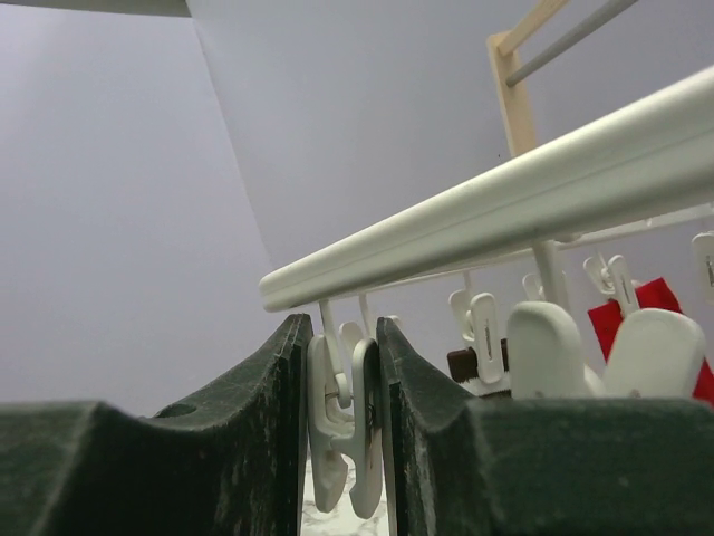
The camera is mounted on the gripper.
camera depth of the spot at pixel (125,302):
74cm
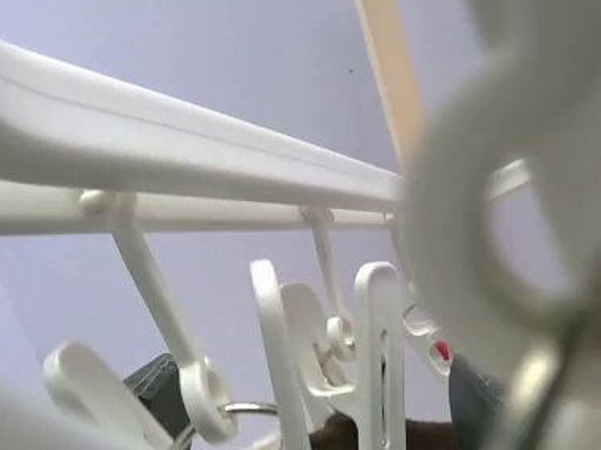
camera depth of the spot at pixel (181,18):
60cm
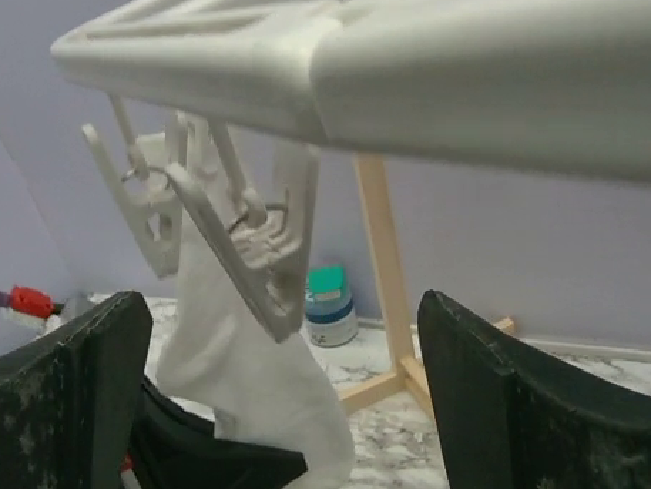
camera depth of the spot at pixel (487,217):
58cm
